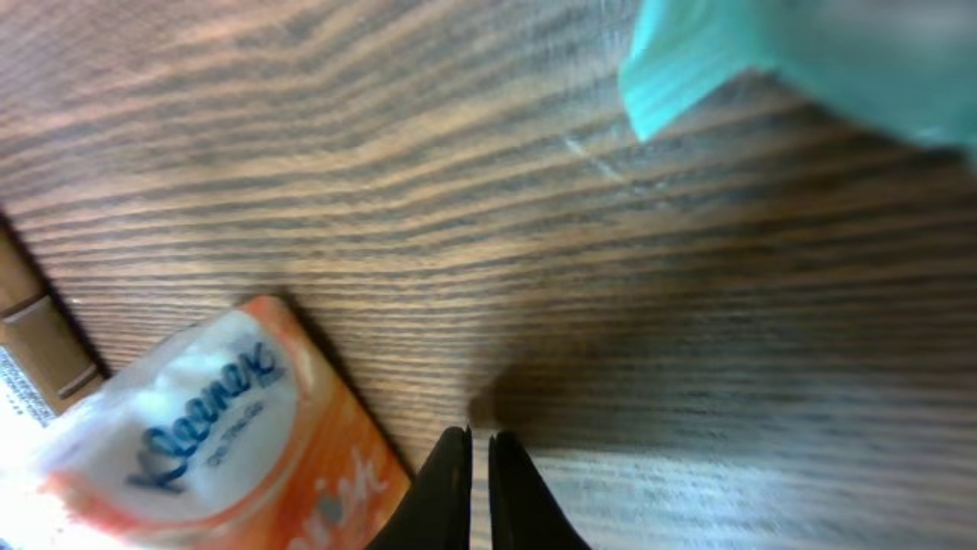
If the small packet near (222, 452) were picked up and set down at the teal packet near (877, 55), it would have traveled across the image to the right.
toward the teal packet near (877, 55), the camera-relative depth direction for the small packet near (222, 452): closer
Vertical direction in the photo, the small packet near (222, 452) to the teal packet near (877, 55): up.
